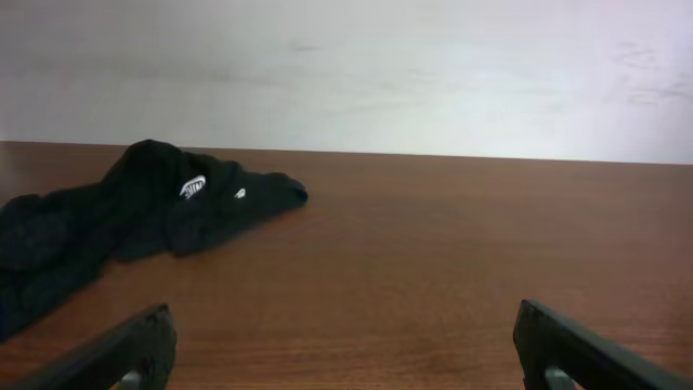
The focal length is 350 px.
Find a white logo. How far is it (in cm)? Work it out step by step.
Pixel: (193, 185)
Opposite edges: (181, 195), (204, 177)
Apparent span = √((204 − 181)² + (195 − 177)²) = 29 px
True span ≈ 3.5 cm
Depth = focal length × true span / apparent span = 350 × 3.5 / 29 = 42.2 cm
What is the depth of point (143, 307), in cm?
30.1
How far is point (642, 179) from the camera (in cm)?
60.0
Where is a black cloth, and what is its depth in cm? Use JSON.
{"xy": [128, 217], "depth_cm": 37.6}
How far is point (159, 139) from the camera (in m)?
0.599
